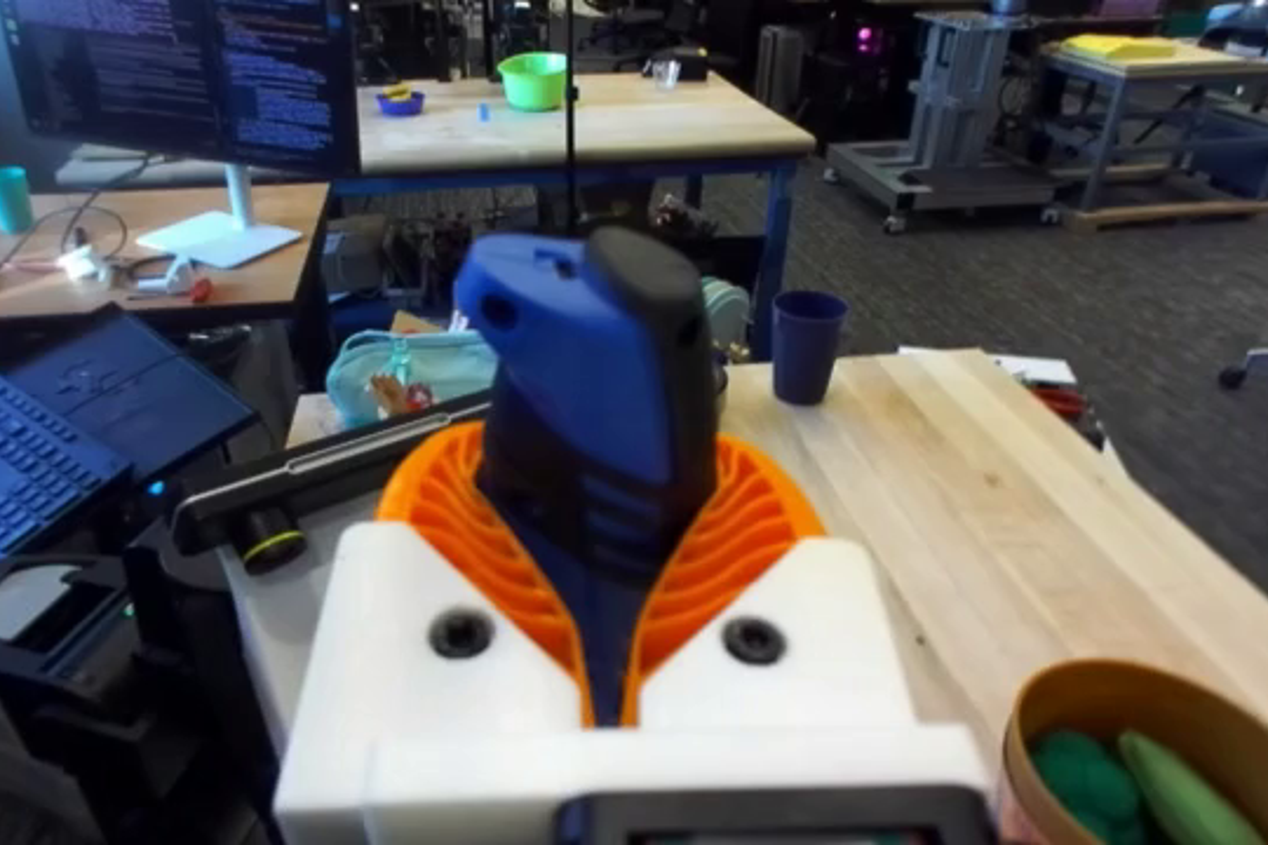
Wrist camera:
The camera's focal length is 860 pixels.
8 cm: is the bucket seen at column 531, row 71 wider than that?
yes
